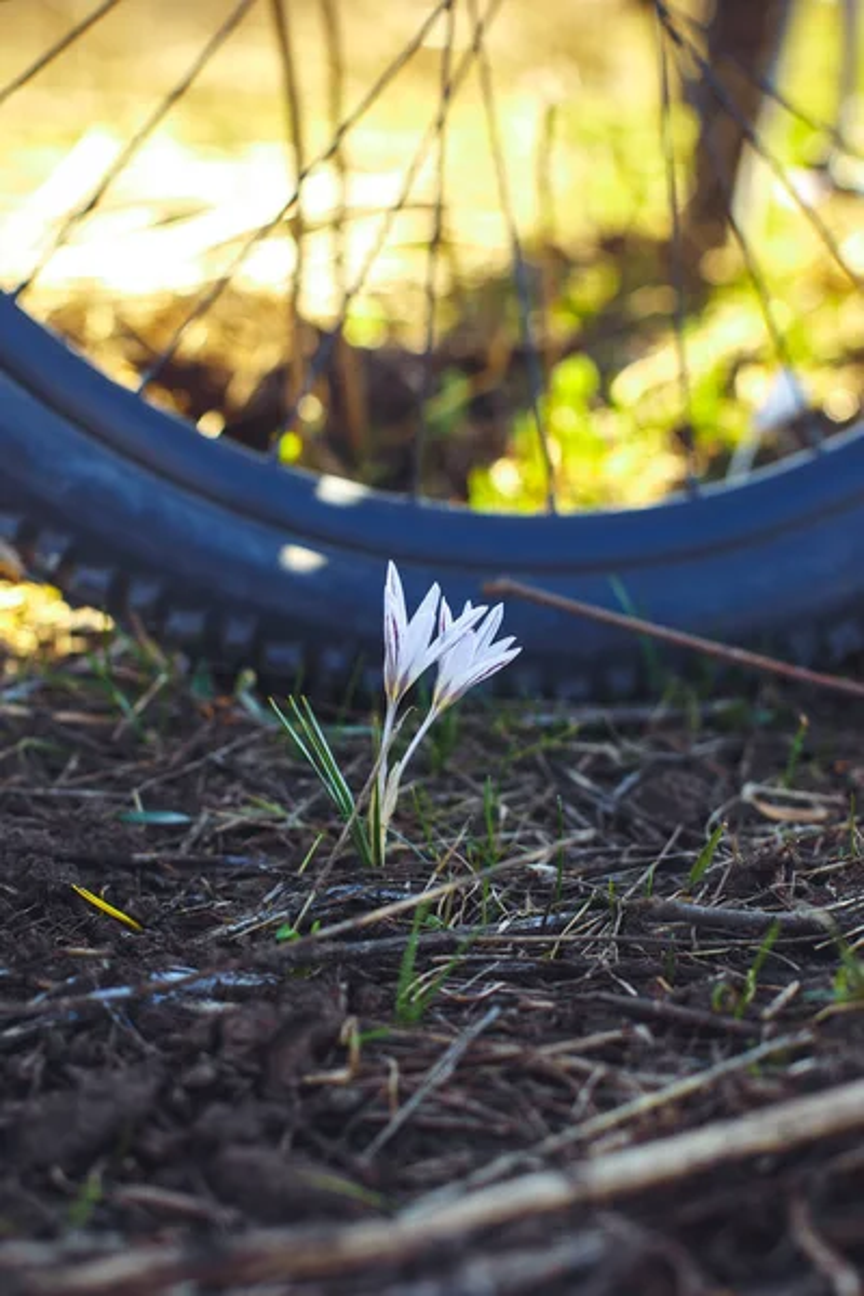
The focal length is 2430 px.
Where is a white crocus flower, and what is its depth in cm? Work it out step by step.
Pixel: (411, 664)
Opposite edges: (383, 830), (435, 584)
Apparent size = √((435 - 383)² + (830 - 584)²) = 251 px
Real size ≈ 7.9 cm
Distance = focal length × real size / apparent size = 2430 × 7.9 / 251 = 76.5 cm
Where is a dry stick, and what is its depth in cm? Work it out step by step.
Pixel: (733, 916)
Opposite edges: (629, 908), (832, 925)
Apparent size = √((832 - 629)² + (925 - 908)²) = 204 px
Real size ≈ 6.4 cm
Distance = focal length × real size / apparent size = 2430 × 6.4 / 204 = 76.2 cm
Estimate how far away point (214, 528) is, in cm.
94.4
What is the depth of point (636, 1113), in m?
0.66
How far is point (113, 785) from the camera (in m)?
0.89
